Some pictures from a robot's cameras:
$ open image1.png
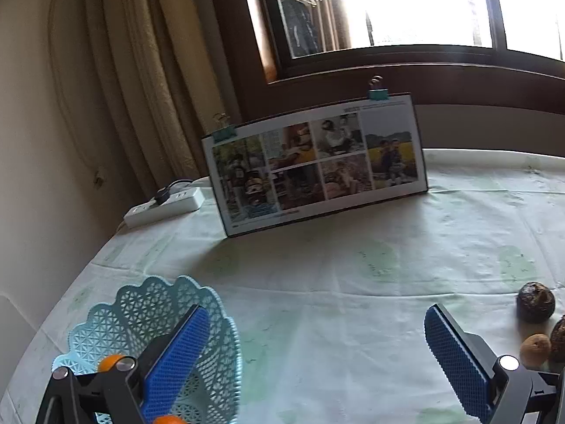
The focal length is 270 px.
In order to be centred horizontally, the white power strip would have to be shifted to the right.
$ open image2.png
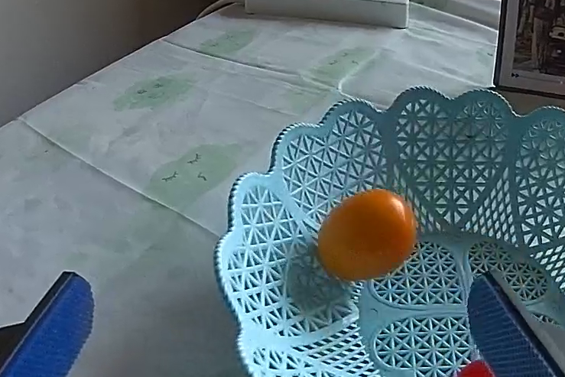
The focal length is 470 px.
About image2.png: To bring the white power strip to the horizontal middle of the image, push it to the left.
